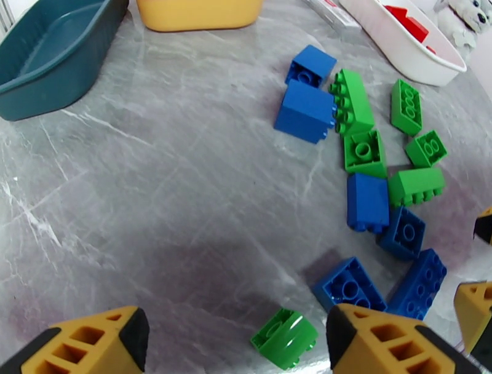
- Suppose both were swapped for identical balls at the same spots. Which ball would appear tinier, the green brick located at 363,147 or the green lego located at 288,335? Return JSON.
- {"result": "the green brick"}
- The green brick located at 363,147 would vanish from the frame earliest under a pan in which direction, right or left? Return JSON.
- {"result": "left"}
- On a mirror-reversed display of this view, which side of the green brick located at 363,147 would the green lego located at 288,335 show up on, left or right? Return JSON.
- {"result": "right"}
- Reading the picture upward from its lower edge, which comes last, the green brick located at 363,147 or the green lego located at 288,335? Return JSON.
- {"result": "the green brick"}
